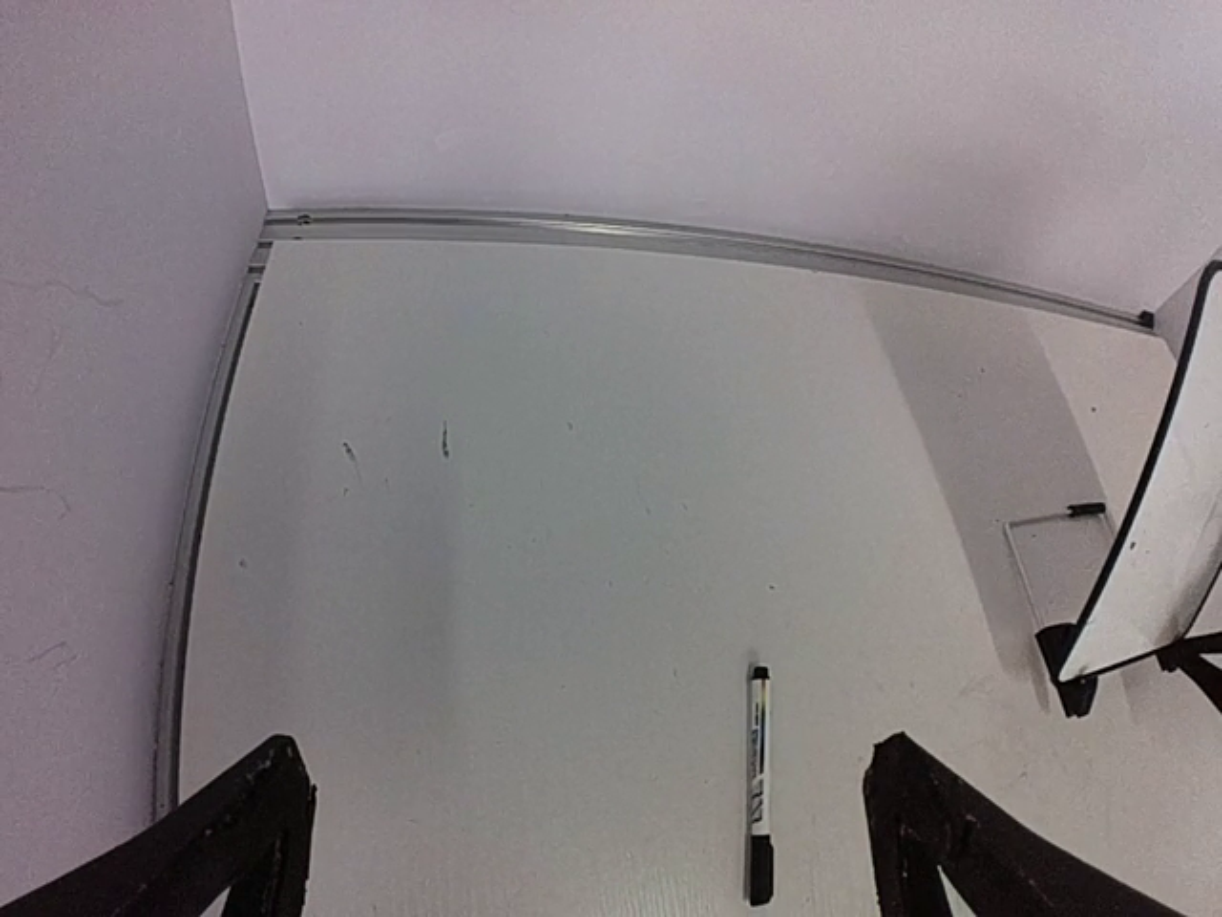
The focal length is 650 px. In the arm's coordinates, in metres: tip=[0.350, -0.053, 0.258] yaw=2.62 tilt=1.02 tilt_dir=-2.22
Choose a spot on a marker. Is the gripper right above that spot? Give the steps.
Marker: at (760, 793)
Going straight down, the gripper lands at: (502, 800)
Gap right in the picture ~ 0.147 m
Gap up in the picture ~ 0.001 m
Picture right, in the arm's axes = (cos(yaw), sin(yaw)) = (cos(2.62), sin(2.62)) = (-0.867, 0.498)
Picture up, in the arm's axes = (-sin(yaw), cos(yaw)) = (-0.498, -0.867)
Move = gap right * picture right + gap up * picture up = 0.147 * (-0.867, 0.498) + 0.001 * (-0.498, -0.867) = (-0.128, 0.072) m
Goal = tip + move = (0.350, -0.053) + (-0.128, 0.072) = (0.222, 0.019) m
Distance to move = sqrt((-0.128)**2 + 0.072**2) = 0.147 m
Lined up (within 0.02 m)? 0.147 >= 0.02, so no
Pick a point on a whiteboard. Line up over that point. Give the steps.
Whiteboard: at (1121, 616)
Going straight down, the gripper lands at: (502, 800)
Gap right in the picture ~ 0.408 m
Gap up in the picture ~ 0.074 m
Picture right, in the arm's axes = (cos(yaw), sin(yaw)) = (cos(2.62), sin(2.62)) = (-0.867, 0.498)
Picture up, in the arm's axes = (-sin(yaw), cos(yaw)) = (-0.498, -0.867)
Move = gap right * picture right + gap up * picture up = 0.408 * (-0.867, 0.498) + 0.074 * (-0.498, -0.867) = (-0.391, 0.139) m
Goal = tip + move = (0.350, -0.053) + (-0.391, 0.139) = (-0.041, 0.086) m
Distance to move = sqrt((-0.391)**2 + 0.139**2) = 0.415 m
Already lined up (within 0.02 m)? 0.415 >= 0.02, so no
